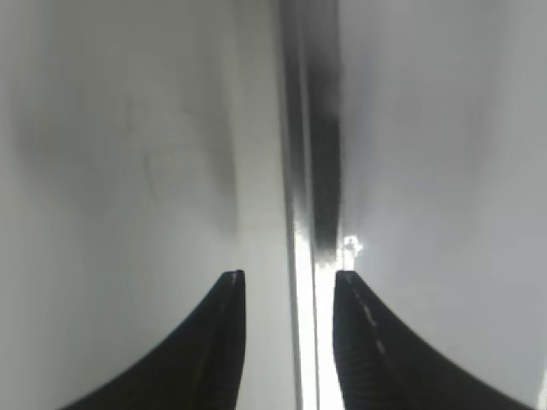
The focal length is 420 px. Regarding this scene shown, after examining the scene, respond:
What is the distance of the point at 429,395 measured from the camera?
0.063 m

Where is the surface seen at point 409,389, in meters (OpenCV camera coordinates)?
(0.020, 0.030, 0.065)

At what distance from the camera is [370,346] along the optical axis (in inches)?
3.15

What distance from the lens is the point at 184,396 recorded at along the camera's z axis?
6.4 centimetres

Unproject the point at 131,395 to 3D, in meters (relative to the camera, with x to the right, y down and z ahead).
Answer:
(-0.022, 0.030, 0.064)

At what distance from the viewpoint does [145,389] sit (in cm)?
6.6

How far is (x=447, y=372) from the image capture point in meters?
0.070

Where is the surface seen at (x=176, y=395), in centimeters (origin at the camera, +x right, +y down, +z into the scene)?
(-1.5, 3.0, 6.4)

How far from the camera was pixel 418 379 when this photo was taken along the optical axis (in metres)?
0.068

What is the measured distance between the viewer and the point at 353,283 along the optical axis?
10.7cm

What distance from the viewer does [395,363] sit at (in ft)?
0.239

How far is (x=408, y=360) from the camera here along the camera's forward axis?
0.242ft
